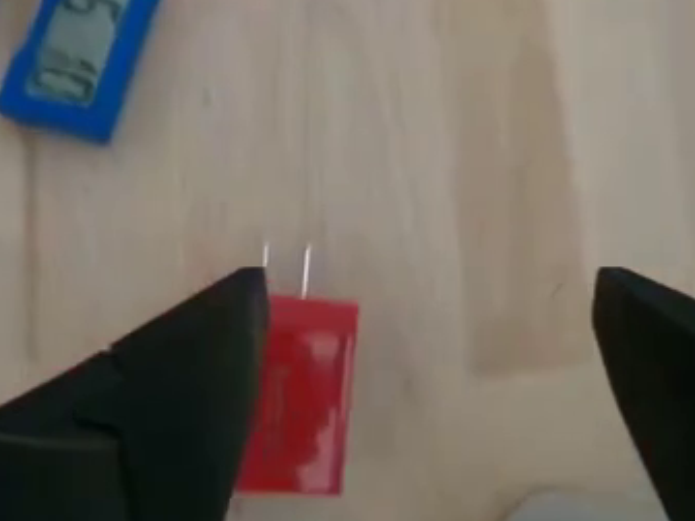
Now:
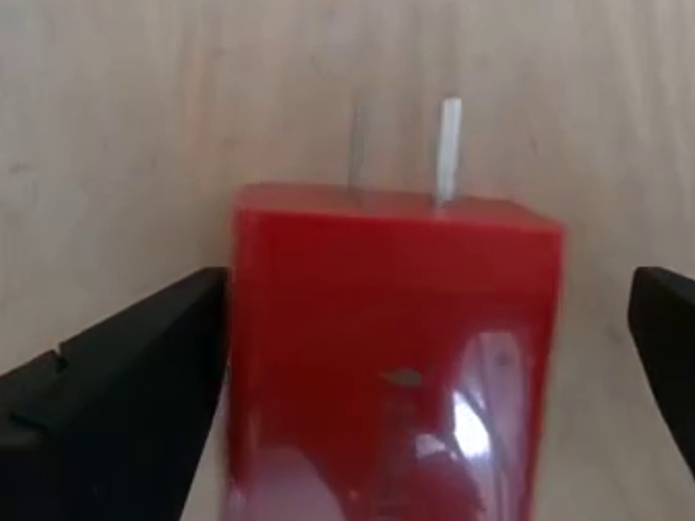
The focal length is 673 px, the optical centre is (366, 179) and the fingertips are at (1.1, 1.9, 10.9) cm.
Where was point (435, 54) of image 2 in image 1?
[310, 225]
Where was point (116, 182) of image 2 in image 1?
[148, 283]
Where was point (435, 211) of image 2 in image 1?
[300, 296]
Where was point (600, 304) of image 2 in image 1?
[394, 359]
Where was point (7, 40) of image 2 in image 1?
[106, 211]
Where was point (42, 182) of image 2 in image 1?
[111, 282]
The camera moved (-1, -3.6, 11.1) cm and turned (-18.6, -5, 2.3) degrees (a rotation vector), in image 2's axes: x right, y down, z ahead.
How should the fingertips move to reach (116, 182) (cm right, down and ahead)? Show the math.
Match in image 1: (148, 283)
Lens distortion: small
Without the rotation = (148, 283) rotated by (18.6, 5, -2.3) degrees = (211, 70)
Parallax in y = 70 − 182 = -112 px
Pixels from centre = 70 − 179 = -109 px
Depth = (focal length × move down − pixels from centre × move ahead) / parallax = (673 × (-3.6) − (-109) × 11.1) / (-112) = (-2422.8 − (-1209.9)) / (-112) = -1212.9 / (-112) = 10.8 cm
Right of the camera = (x − centre x) × depth / focal length = (116 − 366) × 10.8 / 673 = -4.0 cm
Down from the camera = (y − centre y) × depth / focal length = (182 − 179) × 10.8 / 673 = 0.0 cm
From the fingertips = (right, down, depth) − fingertips = (-4.0, 0.0, 10.8) − (1.1, 1.9, 10.9) = (-5.1, -1.9, -0.1) cm
Between the fingers? no
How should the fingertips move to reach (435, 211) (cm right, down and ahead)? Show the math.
Match in image 1: (300, 296)
Lens distortion: small
Without the rotation = (300, 296) rotated by (18.6, 5, -2.3) degrees = (360, 77)
Parallax in y = 77 − 211 = -134 px
Pixels from centre = 77 − 179 = -102 px
Depth = (focal length × move down − pixels from centre × move ahead) / parallax = (673 × (-3.6) − (-102) × 11.1) / (-134) = (-2422.8 − (-1132.2)) / (-134) = -1290.6 / (-134) = 9.6 cm
Right of the camera = (x − centre x) × depth / focal length = (435 − 366) × 9.6 / 673 = 1.0 cm
Down from the camera = (y − centre y) × depth / focal length = (211 − 179) × 9.6 / 673 = 0.5 cm
From the fingertips = (right, down, depth) − fingertips = (1.0, 0.5, 9.6) − (1.1, 1.9, 10.9) = (-0.1, -1.4, -1.3) cm
Between the fingers? maybe
